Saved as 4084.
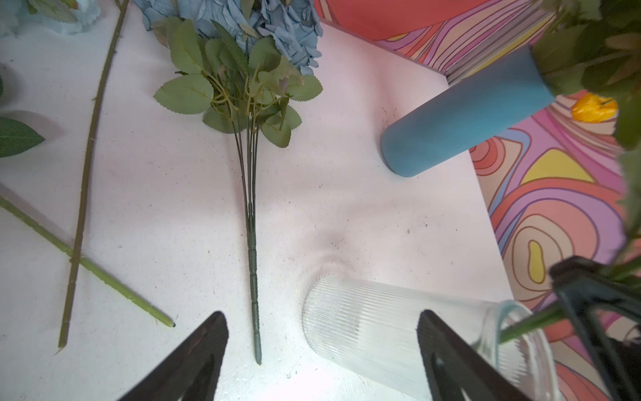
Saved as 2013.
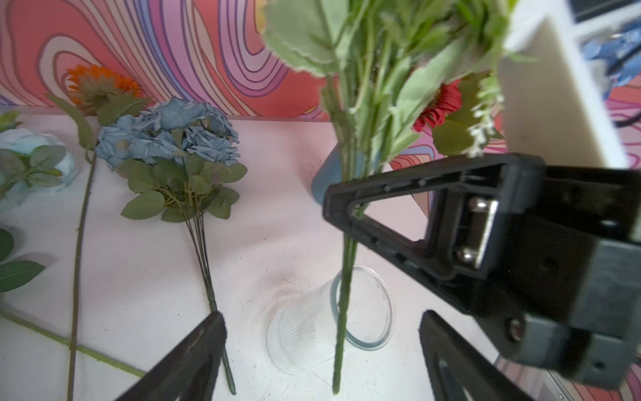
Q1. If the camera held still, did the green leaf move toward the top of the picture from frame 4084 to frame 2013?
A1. No

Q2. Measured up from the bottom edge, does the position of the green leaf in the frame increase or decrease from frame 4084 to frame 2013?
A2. Decrease

